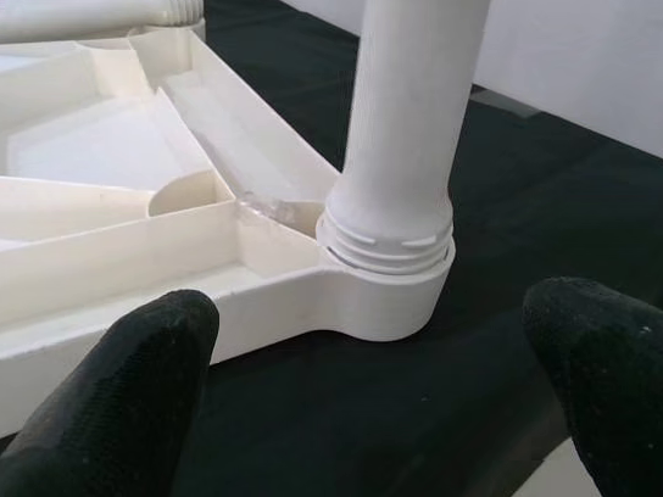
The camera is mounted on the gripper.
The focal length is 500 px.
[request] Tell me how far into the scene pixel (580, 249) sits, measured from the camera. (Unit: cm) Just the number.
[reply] 26.7
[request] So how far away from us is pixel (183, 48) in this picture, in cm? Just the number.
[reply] 39.8
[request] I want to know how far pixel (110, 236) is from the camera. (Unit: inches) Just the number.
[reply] 7.2
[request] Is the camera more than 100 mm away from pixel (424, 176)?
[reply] yes
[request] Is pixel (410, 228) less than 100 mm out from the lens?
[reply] no
